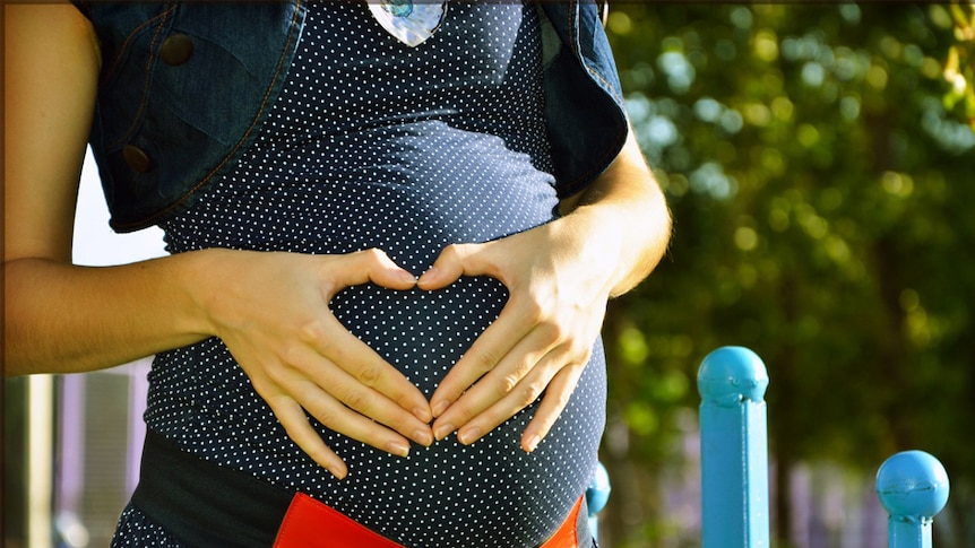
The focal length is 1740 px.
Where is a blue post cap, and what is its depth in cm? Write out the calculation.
Position in the image: (912, 485)
Endpoints: (877, 475), (947, 495)
Size in the image = √((947 - 877)² + (495 - 475)²) = 73 px
True size ≈ 7.5 cm
Depth = focal length · true size / size in the image = 1740 · 7.5 / 73 = 178.8 cm
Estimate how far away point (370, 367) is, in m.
1.36
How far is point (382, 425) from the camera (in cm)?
139.2
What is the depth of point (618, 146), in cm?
166.4
